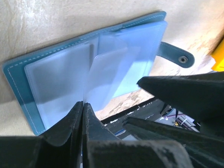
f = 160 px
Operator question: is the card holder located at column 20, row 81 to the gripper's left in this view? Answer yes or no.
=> yes
